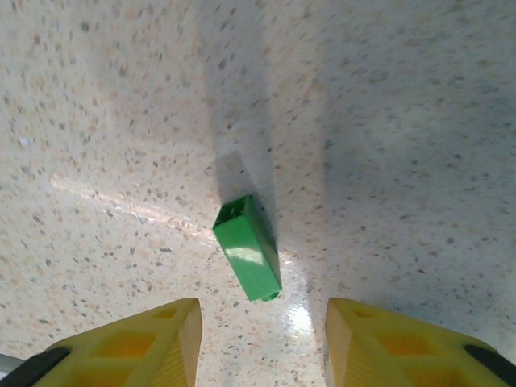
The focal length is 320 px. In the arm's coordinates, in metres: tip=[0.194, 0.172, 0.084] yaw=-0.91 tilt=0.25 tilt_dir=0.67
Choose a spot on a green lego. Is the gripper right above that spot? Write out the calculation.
Green lego: pixel (248, 248)
Spot straight below the gripper: (263, 258)
Error right in the picture ≈ -0.006 m
Error up in the picture ≈ 0.004 m
Picture right, in the arm's axes = (cos(yaw), sin(yaw)) = (cos(-0.91), sin(-0.91)) = (0.614, -0.790)
Picture up, in the arm's axes = (-sin(yaw), cos(yaw)) = (0.790, 0.614)
Move = error right × picture right + error up × picture up = -0.006 × (0.614, -0.790) + 0.004 × (0.790, 0.614) = (-0.001, 0.007) m
Target = tip + move = (0.194, 0.172) + (-0.001, 0.007) = (0.193, 0.179) m
Length of the move = √((-0.001)² + 0.007²) = 0.007 m
Lined up (within 0.02 m)? 0.007 < 0.02, so yes
